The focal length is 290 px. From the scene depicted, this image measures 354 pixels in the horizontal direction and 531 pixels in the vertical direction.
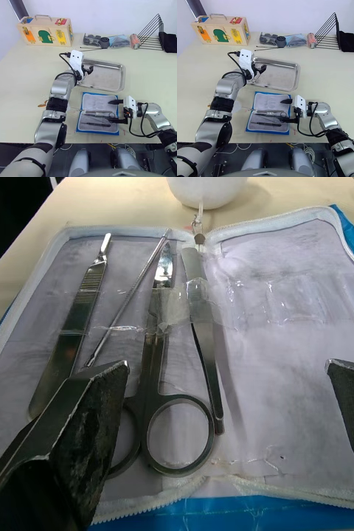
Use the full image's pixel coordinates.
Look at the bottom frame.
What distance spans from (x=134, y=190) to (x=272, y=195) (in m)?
0.115

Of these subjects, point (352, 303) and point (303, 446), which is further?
point (352, 303)

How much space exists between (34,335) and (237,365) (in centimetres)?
8.6

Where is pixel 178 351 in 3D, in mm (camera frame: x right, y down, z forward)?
(1, -1, 117)

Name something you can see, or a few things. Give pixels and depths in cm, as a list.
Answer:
- opened pack (296,324): 11.7 cm

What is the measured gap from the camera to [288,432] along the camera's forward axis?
91mm

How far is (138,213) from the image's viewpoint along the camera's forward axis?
0.212 metres

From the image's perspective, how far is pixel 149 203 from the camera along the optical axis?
22.3 centimetres

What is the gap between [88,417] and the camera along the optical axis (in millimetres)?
70

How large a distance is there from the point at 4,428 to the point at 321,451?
10.1 cm

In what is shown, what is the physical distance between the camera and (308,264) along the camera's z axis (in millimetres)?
141

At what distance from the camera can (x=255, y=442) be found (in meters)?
0.090

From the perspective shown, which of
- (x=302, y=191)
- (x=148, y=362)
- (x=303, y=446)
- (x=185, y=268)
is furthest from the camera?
(x=302, y=191)

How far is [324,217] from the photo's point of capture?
6.70 inches

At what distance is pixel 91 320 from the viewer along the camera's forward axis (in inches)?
5.14

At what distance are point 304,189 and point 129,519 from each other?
0.830 feet

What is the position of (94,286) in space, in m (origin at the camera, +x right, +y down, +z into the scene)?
(-0.040, -0.033, 0.145)

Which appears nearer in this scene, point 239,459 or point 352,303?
point 239,459
